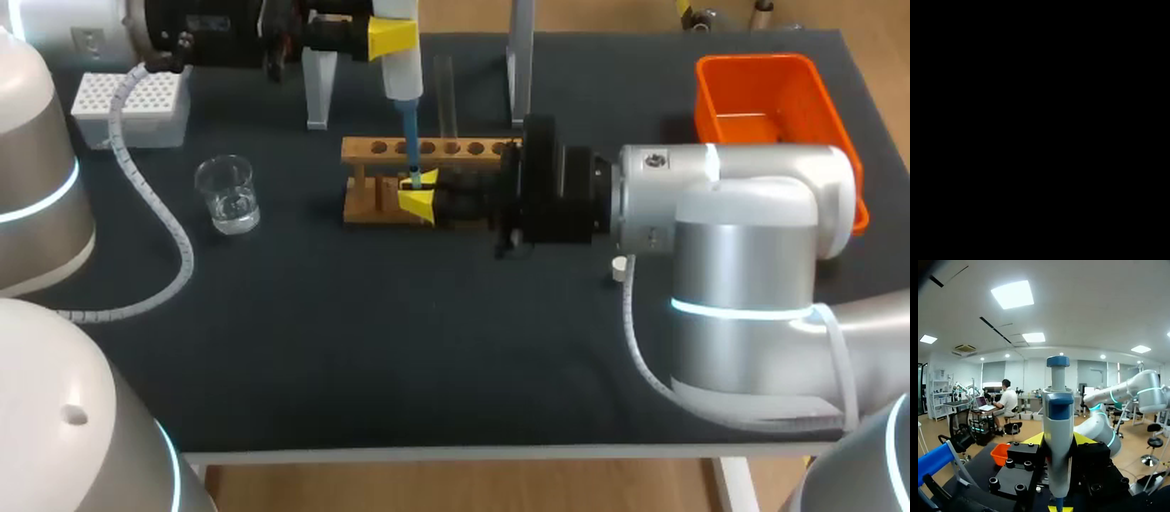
In this photo, does the spot at pixel (1077, 368) lie less than 8.8 feet from the point the shot was taken from? Reply YES or NO.
=> NO
From where the camera sits, does the spot at pixel (1009, 316) lie nearer than the spot at pixel (998, 433)? Reply YES or NO.
=> YES
How far would I have to move to get from the spot at pixel (998, 433) to the spot at pixel (987, 355) in a straight line in feet? A rough figure will do. Spell it out.
=> eleven feet
Which is closer to the camera if you compare the spot at pixel (1058, 317) and the spot at pixel (1133, 451)?
=> the spot at pixel (1133, 451)
Measure how far the spot at pixel (1038, 313) and the spot at pixel (1009, 316) are from each other. In feet, please. A rough figure will do. Spell it out.
=> two feet
